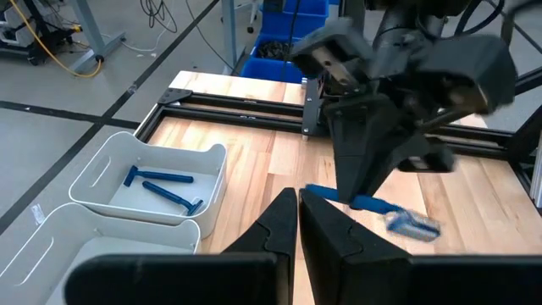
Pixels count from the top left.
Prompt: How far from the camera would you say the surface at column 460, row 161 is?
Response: That's 542 mm.

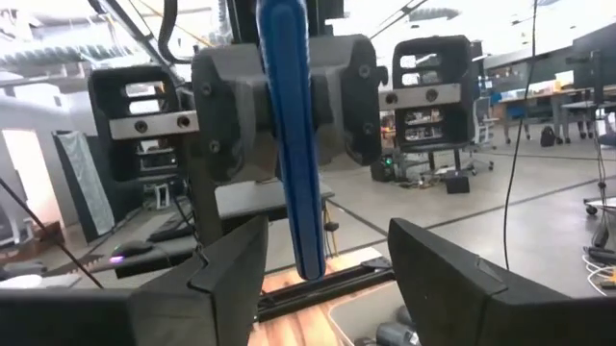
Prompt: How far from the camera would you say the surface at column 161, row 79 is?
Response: That's 160 mm.

